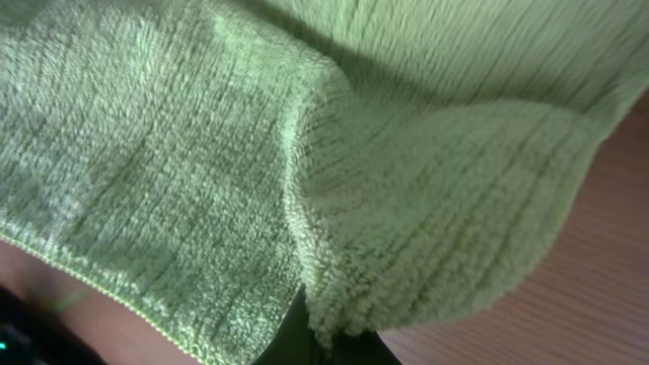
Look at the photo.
Input: What's the depth to pixel 500,304?
A: 9.8 centimeters
B: 15.8 centimeters
Output: B
Input: Figure out the depth difference between pixel 190,164 and the closer pixel 639,174
A: 3.1 centimeters
B: 4.9 centimeters
Output: B
Input: Say the depth of pixel 459,32.
A: 12.2 centimeters
B: 4.5 centimeters
C: 20.3 centimeters
D: 7.4 centimeters
Output: A
Input: From where the camera stands, is pixel 235,146 or pixel 550,166 closer?
A: pixel 550,166
B: pixel 235,146
Output: A
Input: depth from camera for pixel 259,37
A: 93.6 centimeters
B: 50.8 centimeters
C: 27.5 centimeters
D: 14.9 centimeters
Output: D
